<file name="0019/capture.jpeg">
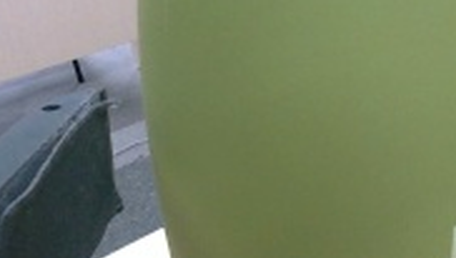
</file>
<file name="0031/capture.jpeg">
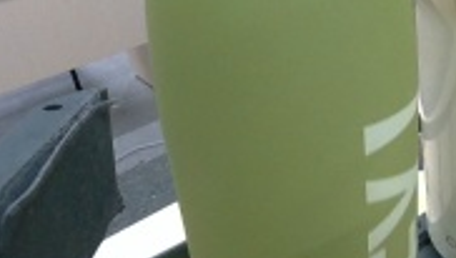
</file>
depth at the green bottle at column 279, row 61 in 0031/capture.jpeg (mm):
110
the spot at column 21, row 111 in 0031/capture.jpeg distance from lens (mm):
2109
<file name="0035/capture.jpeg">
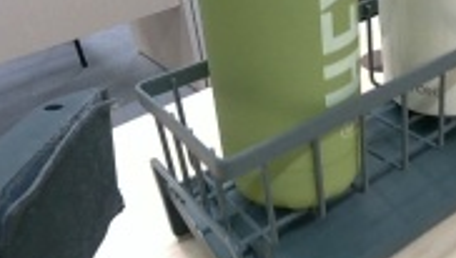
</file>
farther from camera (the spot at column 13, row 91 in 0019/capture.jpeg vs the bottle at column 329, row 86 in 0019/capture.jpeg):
spot at column 13, row 91 in 0019/capture.jpeg
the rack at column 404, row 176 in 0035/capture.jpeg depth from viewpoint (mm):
314
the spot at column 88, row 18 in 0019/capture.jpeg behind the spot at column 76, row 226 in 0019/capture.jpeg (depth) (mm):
1365
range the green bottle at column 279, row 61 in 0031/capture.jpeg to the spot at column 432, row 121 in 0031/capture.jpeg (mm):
135
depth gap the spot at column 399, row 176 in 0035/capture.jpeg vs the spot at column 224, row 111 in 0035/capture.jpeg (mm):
68
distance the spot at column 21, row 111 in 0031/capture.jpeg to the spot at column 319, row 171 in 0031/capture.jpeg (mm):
2137
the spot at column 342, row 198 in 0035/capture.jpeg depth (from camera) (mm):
304
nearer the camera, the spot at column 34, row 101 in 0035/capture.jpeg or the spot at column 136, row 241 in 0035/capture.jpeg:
spot at column 136, row 241 in 0035/capture.jpeg
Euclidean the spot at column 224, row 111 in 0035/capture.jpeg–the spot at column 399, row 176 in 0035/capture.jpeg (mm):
128
